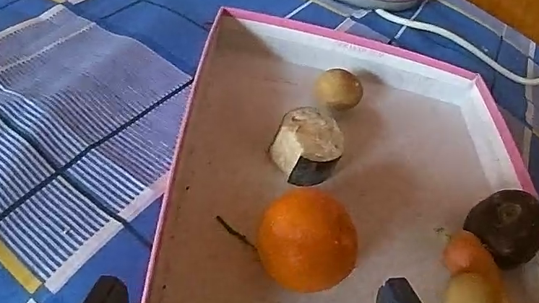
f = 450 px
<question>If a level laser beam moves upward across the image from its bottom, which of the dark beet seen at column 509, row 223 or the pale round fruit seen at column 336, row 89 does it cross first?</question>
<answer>The dark beet.</answer>
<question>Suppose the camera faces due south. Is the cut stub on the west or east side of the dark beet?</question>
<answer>East.</answer>
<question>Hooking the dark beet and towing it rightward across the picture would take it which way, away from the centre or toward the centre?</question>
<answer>Away from the centre.</answer>
